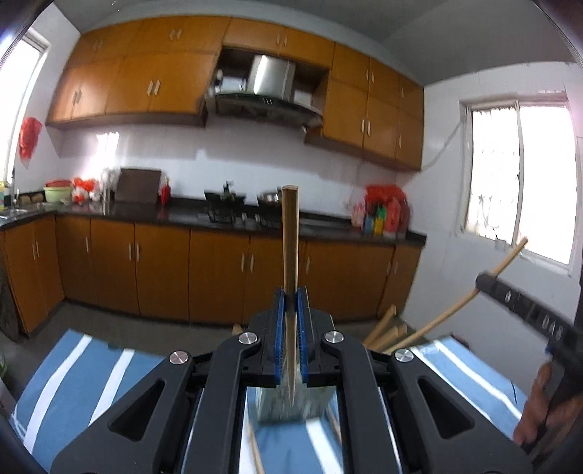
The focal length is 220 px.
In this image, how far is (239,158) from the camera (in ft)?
5.923

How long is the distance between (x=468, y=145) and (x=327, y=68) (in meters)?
1.415

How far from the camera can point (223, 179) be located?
1802 mm

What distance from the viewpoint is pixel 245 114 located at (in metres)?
1.620

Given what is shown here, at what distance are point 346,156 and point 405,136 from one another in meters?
0.640

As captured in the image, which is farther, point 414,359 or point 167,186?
point 167,186

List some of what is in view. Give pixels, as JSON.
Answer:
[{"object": "wooden chopstick", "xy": [290, 233]}, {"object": "green perforated holder", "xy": [286, 405]}]

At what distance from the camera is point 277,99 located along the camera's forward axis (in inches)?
53.13

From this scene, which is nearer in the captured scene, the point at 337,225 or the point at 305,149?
the point at 305,149

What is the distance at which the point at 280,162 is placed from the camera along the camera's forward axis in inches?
75.17

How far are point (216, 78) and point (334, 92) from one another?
0.995 metres

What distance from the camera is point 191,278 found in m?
1.347

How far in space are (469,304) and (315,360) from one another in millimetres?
1946

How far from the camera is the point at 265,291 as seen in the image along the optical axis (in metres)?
1.514

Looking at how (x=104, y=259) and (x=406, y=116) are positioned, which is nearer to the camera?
(x=104, y=259)

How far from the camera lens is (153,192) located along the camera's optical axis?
1.596 metres

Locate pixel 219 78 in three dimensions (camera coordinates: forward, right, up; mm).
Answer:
(1492, -600, 1334)

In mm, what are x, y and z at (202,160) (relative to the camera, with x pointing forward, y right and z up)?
(1719, -739, 645)
